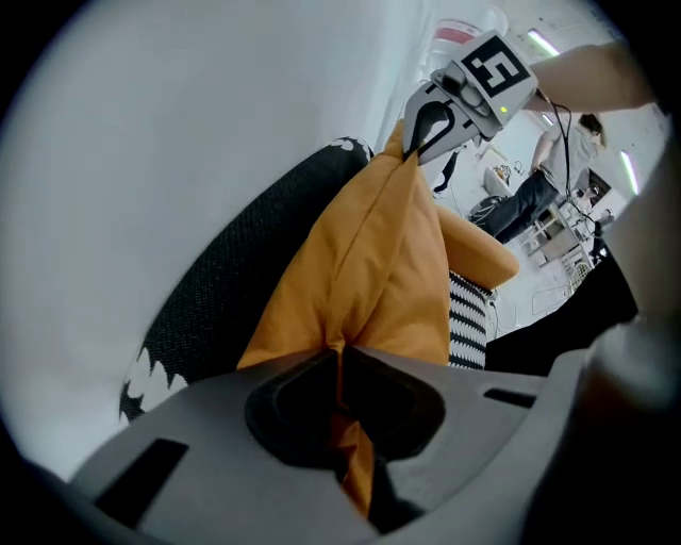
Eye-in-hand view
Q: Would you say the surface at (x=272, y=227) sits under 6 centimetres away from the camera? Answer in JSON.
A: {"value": false}
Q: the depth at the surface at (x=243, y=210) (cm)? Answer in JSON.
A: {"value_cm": 15.4}
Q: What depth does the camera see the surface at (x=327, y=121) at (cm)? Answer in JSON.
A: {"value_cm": 22.6}
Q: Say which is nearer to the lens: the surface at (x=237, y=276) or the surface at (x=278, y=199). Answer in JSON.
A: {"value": "surface at (x=237, y=276)"}
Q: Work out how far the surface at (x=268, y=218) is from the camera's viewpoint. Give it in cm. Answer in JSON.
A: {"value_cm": 16.0}
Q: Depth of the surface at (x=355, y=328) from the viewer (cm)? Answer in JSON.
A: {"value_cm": 11.4}
